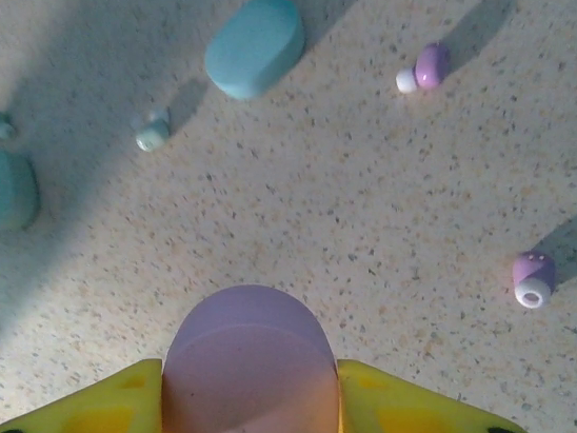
Prompt: The distance from the gripper fingertips to the pale blue earbud is what?
Response: 198 mm.

Prompt: The distance from the gripper fingertips to the teal blob is what?
Response: 263 mm.

Prompt: The distance from the gripper fingertips to the lilac pill-shaped charging case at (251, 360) is what?
Response: 14 mm.

